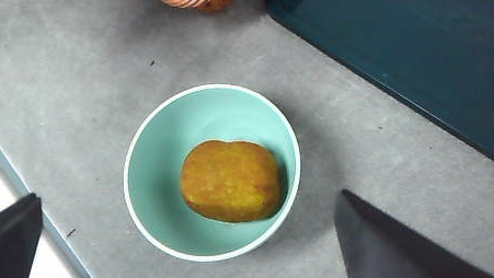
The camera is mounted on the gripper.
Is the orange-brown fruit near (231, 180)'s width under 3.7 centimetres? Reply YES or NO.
NO
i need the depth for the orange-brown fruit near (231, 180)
~32.5 centimetres
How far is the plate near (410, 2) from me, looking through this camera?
~38.7 centimetres
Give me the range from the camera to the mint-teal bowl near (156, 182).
~36.4 centimetres
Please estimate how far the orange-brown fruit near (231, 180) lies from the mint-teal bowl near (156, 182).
~6.6 centimetres
